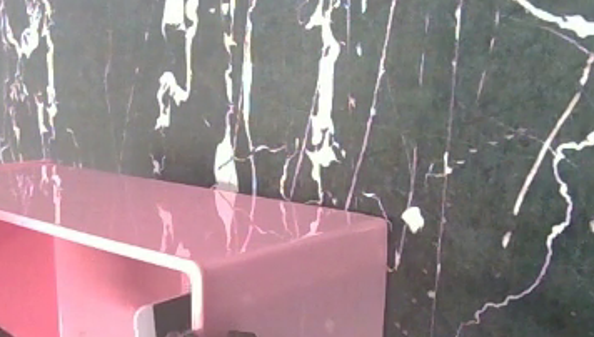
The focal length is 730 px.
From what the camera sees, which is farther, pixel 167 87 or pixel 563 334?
pixel 167 87

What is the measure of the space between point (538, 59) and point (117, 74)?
185mm

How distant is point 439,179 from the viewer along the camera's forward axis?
0.179 m

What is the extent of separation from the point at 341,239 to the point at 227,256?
36 millimetres

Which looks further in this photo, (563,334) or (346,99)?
(346,99)

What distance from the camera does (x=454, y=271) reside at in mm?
177

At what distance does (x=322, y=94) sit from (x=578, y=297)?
8.8 cm

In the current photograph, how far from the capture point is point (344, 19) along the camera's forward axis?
198 mm

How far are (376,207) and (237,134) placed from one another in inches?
2.47

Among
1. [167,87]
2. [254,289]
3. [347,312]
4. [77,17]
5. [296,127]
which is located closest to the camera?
[254,289]

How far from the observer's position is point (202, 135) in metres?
0.253

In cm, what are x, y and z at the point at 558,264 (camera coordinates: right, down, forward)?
(5.5, 2.1, 15.7)

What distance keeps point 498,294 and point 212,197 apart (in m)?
0.093

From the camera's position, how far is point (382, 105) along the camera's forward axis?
191 mm

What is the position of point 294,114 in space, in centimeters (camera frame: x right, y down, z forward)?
(-0.1, -1.5, 21.6)

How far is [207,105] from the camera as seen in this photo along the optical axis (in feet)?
0.818

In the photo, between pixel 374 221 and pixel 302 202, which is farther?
pixel 302 202

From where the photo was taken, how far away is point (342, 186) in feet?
0.668

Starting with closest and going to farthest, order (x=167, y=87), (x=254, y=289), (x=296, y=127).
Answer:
(x=254, y=289)
(x=296, y=127)
(x=167, y=87)

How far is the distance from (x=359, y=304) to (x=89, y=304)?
0.511 ft

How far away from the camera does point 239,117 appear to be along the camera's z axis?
237mm

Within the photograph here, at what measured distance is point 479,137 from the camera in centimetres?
17.0

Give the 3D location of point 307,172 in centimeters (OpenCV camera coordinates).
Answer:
(0.3, 0.2, 21.4)
